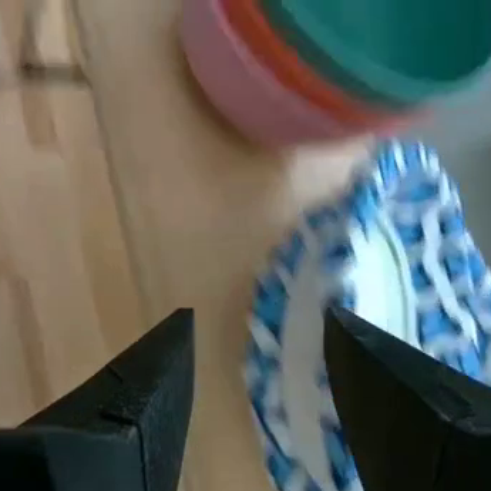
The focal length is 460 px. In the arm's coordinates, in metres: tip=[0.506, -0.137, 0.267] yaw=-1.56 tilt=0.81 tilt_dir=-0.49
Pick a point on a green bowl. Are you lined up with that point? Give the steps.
Green bowl: pixel (392, 41)
Spot straight below the gripper: (75, 385)
Gap right in the image ≈ 0.110 m
Gap up in the image ≈ 0.170 m
Image right, in the arm's axes = (cos(yaw), sin(yaw)) = (cos(-1.56), sin(-1.56)) = (0.011, -1.000)
Image up, in the arm's axes = (-sin(yaw), cos(yaw)) = (1.000, 0.011)
Move = gap right * image right + gap up * image up = 0.110 * (0.011, -1.000) + 0.170 * (1.000, 0.011) = (0.171, -0.108) m
New position = tip + move = (0.506, -0.137) + (0.171, -0.108) = (0.677, -0.245) m
Length of the move = sqrt(0.171^2 + (-0.108)^2) = 0.202 m
Lined up (within 0.02 m)? 0.202 >= 0.02, so no
